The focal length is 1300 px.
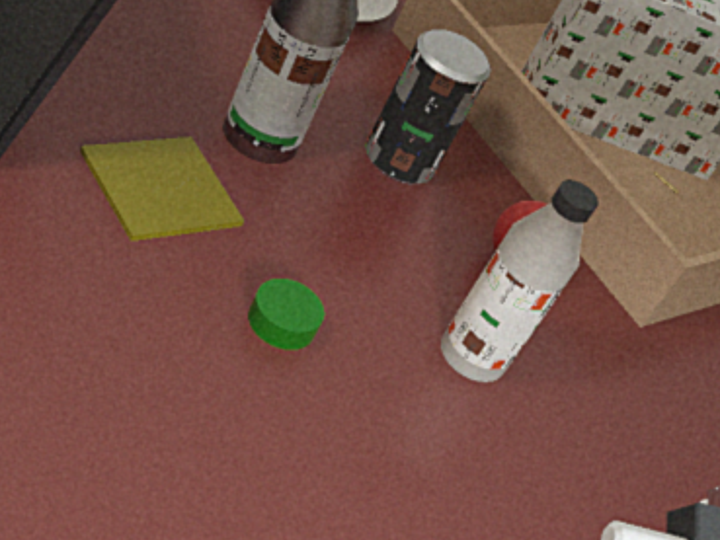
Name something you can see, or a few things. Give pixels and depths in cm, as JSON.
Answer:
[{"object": "bottle", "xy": [297, 49], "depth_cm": 99.2}, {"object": "box", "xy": [656, 63], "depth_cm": 122.5}, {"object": "cap", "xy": [285, 314], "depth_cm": 92.5}]

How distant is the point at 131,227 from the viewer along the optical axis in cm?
94.9

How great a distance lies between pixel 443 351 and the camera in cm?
98.8

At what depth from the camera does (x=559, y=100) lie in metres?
1.260

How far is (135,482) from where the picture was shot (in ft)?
2.633

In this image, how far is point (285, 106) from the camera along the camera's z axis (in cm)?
102.8
